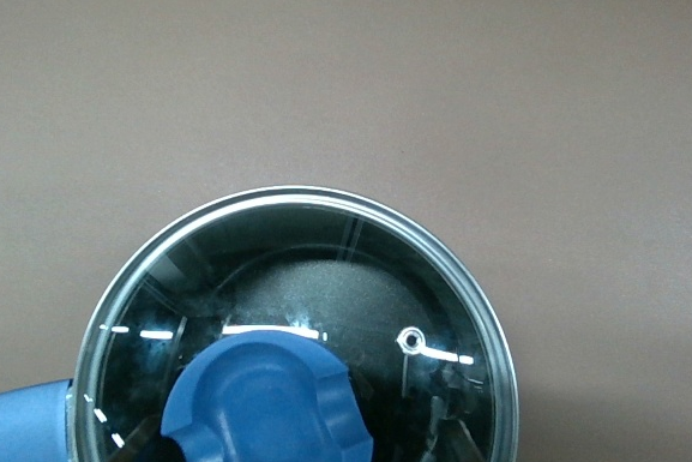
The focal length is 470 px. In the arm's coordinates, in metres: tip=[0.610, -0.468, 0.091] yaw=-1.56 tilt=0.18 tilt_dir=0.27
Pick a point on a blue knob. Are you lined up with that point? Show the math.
Blue knob: pixel (263, 418)
Spot straight below the gripper: (305, 428)
Gap right in the image ≈ -0.008 m
Gap up in the image ≈ 0.012 m
Image right, in the arm's axes = (cos(yaw), sin(yaw)) = (cos(-1.56), sin(-1.56)) = (0.011, -1.000)
Image up, in the arm's axes = (-sin(yaw), cos(yaw)) = (1.000, 0.011)
Move = gap right × image right + gap up × image up = -0.008 × (0.011, -1.000) + 0.012 × (1.000, 0.011) = (0.012, 0.008) m
New position = tip + move = (0.610, -0.468) + (0.012, 0.008) = (0.622, -0.460) m
Length of the move = √(0.012² + 0.008²) = 0.014 m
Lined up (within 0.02 m)? 0.014 < 0.02, so yes
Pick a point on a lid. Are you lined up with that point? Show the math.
Lid: pixel (324, 265)
Spot straight below the gripper: (305, 428)
Gap right in the image ≈ 0.005 m
Gap up in the image ≈ 0.060 m
Image right, in the arm's axes = (cos(yaw), sin(yaw)) = (cos(-1.56), sin(-1.56)) = (0.011, -1.000)
Image up, in the arm's axes = (-sin(yaw), cos(yaw)) = (1.000, 0.011)
Move = gap right × image right + gap up × image up = 0.005 × (0.011, -1.000) + 0.060 × (1.000, 0.011) = (0.060, -0.004) m
New position = tip + move = (0.610, -0.468) + (0.060, -0.004) = (0.670, -0.472) m
Length of the move = √(0.060² + (-0.004)²) = 0.060 m
Lined up (within 0.02 m)? 0.060 ≥ 0.02, so no
